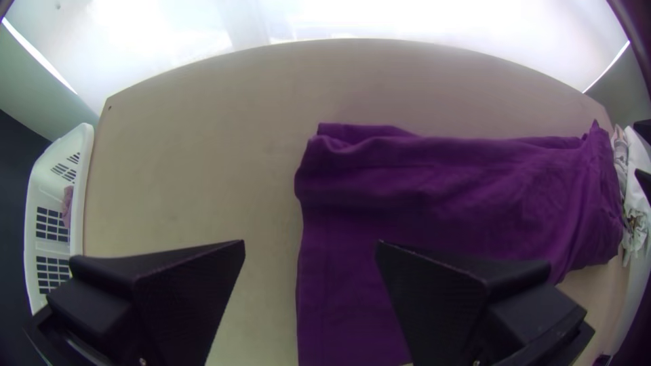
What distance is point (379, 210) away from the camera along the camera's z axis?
13.8cm

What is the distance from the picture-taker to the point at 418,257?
0.071 m

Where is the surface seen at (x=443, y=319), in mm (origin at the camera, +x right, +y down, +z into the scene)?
(41, 41, 55)

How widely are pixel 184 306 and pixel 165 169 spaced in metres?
0.187

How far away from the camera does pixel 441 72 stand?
211 mm

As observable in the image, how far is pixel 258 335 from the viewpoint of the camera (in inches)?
6.30

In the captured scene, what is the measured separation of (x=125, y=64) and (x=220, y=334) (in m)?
0.617

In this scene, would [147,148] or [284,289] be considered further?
[147,148]

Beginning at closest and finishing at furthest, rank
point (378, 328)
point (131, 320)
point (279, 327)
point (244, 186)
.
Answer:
point (131, 320), point (378, 328), point (279, 327), point (244, 186)

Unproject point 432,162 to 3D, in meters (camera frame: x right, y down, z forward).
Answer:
(0.080, -0.017, 0.137)

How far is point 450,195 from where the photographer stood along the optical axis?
0.132 meters

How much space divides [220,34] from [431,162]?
0.445 m

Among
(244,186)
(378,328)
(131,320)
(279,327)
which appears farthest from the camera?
(244,186)

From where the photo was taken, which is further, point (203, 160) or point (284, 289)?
point (203, 160)

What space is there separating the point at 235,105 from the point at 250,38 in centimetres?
26.3

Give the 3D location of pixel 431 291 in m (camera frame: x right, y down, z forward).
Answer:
(0.040, 0.034, 0.064)

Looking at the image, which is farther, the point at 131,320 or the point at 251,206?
the point at 251,206

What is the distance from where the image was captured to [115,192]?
0.204m

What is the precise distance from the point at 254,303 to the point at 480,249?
0.578ft

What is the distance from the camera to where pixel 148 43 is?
0.358m

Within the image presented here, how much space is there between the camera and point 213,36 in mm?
368

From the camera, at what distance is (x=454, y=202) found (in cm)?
13.2

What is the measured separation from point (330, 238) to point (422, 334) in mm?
84
